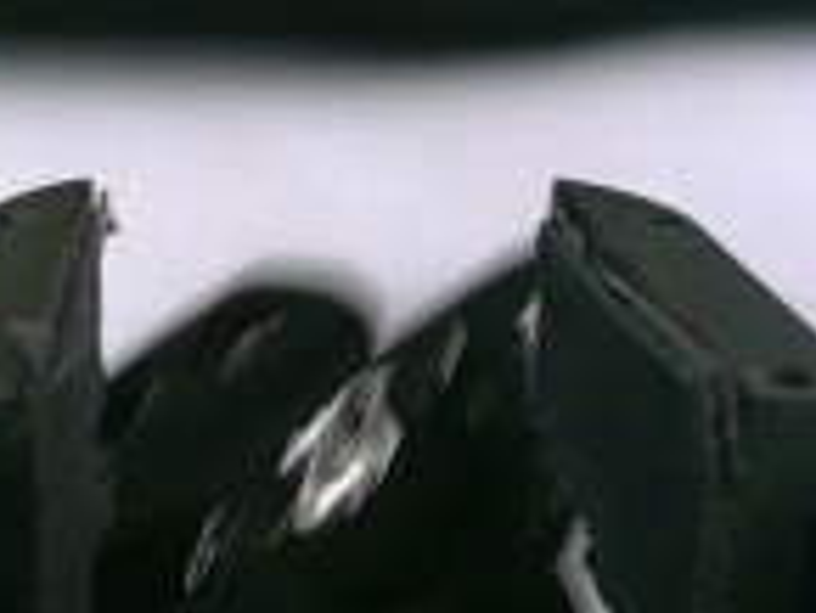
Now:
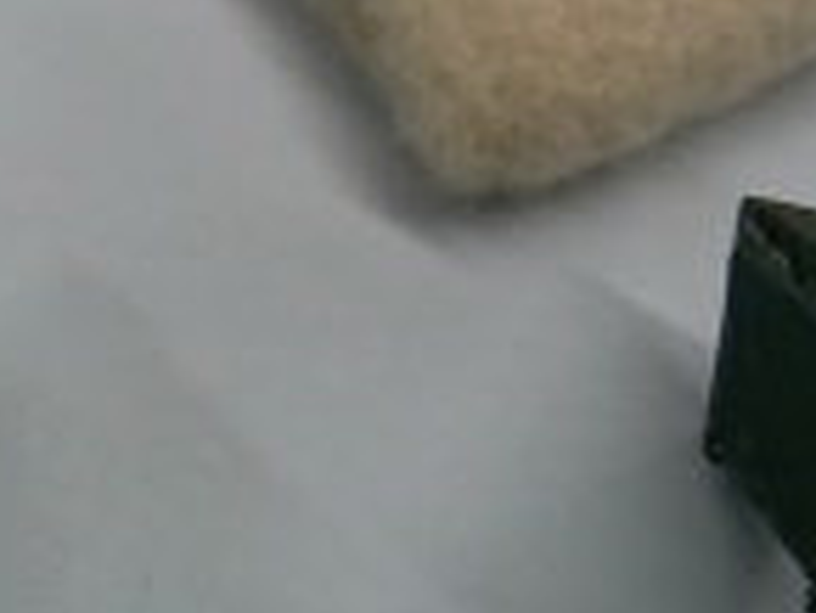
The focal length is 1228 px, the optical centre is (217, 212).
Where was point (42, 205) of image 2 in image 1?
out of view
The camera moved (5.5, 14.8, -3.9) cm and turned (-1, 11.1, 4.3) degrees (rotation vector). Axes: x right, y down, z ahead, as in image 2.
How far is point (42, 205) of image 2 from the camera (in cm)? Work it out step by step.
Same point in image 1: out of view, so can't triangulate
Depth by eye ≈ 12.3 cm
